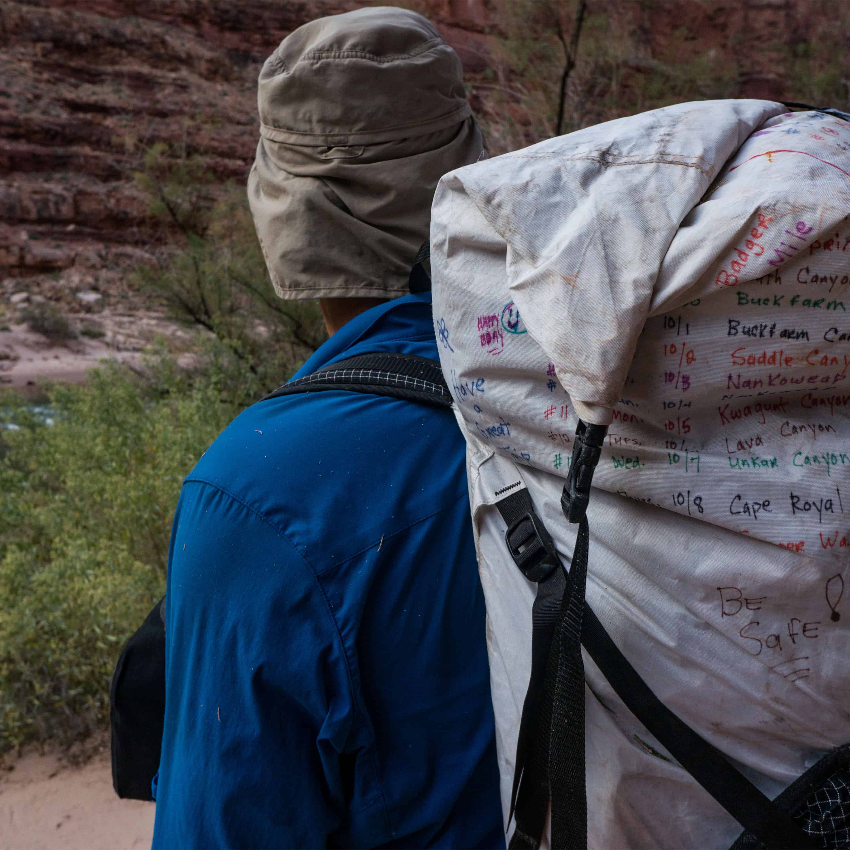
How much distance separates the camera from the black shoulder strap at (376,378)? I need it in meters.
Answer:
Approx. 1.061 m
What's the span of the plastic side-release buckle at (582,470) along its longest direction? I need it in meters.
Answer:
Approx. 0.074 m
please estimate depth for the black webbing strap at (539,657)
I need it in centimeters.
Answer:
Approx. 88.2 cm
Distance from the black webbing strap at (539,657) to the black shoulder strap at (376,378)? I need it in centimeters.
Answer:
Approx. 31.8 cm
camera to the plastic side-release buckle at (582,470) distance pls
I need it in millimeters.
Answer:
Approx. 828 mm
